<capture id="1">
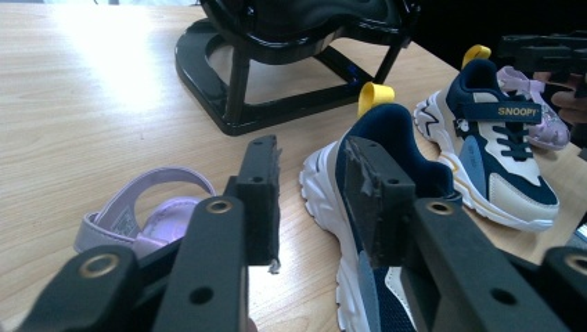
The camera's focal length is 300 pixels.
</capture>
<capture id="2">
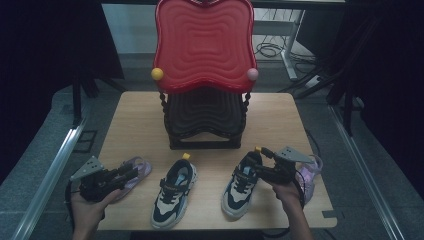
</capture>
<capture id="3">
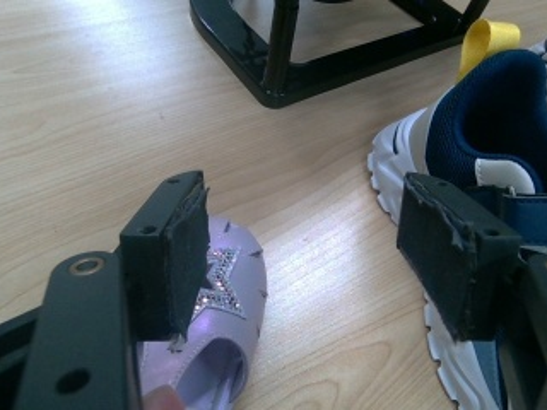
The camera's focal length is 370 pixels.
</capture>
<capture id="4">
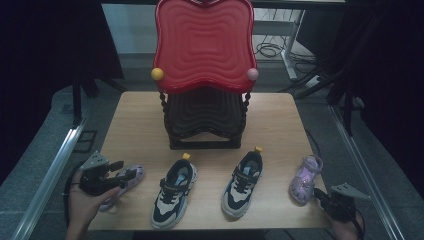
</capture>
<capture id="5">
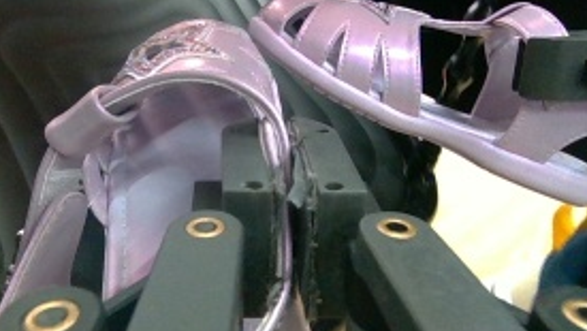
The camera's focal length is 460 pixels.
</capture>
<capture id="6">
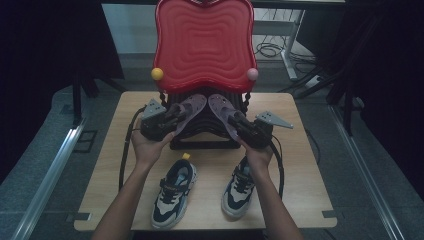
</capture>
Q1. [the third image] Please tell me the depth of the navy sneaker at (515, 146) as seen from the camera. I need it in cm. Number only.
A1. 20.7

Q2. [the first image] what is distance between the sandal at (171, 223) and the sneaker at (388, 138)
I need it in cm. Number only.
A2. 17.0

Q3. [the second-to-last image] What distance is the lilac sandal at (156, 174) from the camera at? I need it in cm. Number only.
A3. 12.9

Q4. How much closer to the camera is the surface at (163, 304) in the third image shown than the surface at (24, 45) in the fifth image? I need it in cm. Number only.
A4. 14.8

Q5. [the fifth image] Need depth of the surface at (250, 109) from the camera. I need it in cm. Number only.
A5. 12.9

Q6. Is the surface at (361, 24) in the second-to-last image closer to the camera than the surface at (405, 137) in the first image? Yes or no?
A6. Yes.

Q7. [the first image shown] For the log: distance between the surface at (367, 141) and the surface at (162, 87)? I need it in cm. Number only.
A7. 29.5

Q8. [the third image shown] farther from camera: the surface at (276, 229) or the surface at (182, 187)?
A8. surface at (276, 229)

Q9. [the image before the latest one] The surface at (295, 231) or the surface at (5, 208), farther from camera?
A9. surface at (5, 208)

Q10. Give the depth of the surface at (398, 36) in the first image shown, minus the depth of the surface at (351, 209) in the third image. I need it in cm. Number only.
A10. 10.6

